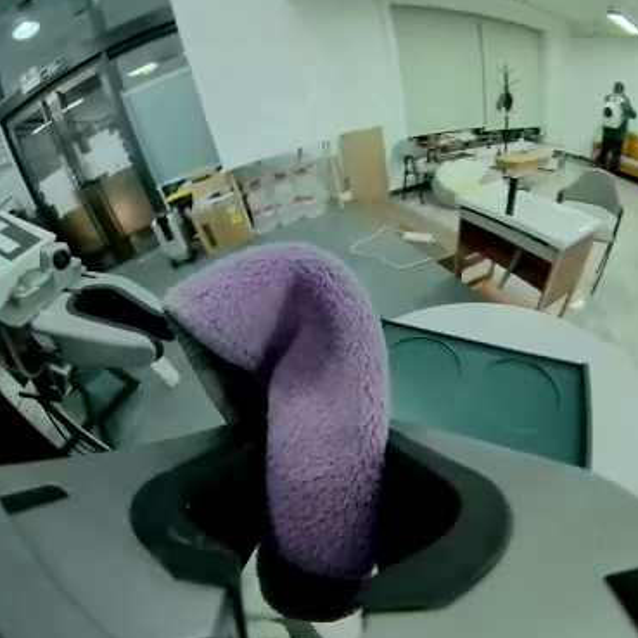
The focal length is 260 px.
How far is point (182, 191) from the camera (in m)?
2.702
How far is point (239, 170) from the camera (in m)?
2.474
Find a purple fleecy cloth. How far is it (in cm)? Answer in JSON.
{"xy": [284, 313], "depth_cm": 7.9}
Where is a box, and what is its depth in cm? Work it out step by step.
Position in the image: (218, 215)
Endpoints: (193, 221), (244, 204)
Size in pixels = √((244 − 193)² + (221 − 204)²) = 54 px
Physical size ≈ 51.9 cm
Distance = focal length × physical size ÷ size in pixels = 260 × 51.9 ÷ 54 = 249.9 cm
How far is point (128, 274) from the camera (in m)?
2.686
